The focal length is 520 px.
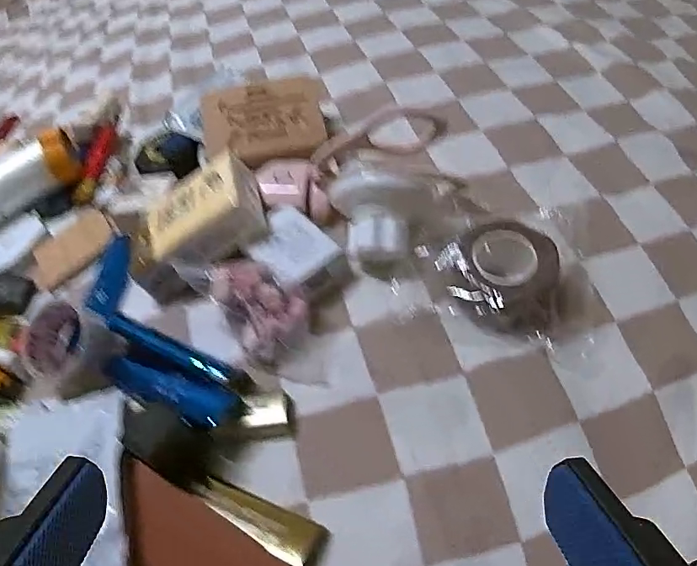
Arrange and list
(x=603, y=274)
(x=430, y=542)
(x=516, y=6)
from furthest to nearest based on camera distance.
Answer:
(x=516, y=6) → (x=603, y=274) → (x=430, y=542)

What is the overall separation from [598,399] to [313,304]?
13.3cm

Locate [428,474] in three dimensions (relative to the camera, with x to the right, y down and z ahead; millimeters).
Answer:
(30, 72, 184)

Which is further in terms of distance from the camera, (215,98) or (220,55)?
(220,55)

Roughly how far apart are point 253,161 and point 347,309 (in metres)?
0.107

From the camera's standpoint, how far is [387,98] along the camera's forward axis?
32.9cm

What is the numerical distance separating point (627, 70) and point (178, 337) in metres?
0.349

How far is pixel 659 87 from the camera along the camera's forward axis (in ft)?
1.000

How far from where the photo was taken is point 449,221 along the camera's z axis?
24.1cm

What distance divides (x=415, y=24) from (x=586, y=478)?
0.386m

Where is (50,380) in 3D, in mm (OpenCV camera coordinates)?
(-142, 45, 216)

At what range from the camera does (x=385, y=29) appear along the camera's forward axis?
38.7 centimetres

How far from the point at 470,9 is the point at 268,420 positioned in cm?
37.0

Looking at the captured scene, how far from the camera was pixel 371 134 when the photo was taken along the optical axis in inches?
12.22

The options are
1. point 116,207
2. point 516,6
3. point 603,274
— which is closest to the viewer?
point 603,274

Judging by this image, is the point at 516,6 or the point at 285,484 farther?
the point at 516,6

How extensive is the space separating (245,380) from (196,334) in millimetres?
39

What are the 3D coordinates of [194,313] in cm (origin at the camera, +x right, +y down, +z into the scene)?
(-7.6, 1.5, 24.8)

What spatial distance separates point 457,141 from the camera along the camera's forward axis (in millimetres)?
294

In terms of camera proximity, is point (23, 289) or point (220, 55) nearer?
point (23, 289)

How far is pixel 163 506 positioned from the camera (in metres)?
0.175

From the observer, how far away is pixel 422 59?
35.3cm

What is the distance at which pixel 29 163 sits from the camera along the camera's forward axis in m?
0.288
